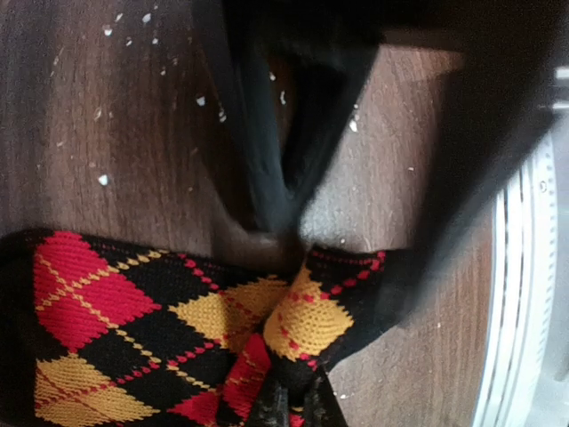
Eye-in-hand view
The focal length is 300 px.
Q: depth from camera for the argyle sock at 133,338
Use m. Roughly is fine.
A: Depth: 0.09 m.
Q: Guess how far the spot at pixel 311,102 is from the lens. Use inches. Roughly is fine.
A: I'd estimate 4 in.
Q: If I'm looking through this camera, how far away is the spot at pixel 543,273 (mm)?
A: About 198 mm from the camera.
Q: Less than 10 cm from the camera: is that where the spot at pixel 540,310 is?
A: No
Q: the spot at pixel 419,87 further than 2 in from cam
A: Yes
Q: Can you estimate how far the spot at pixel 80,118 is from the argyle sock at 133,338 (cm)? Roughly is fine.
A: Straight line: 7 cm.
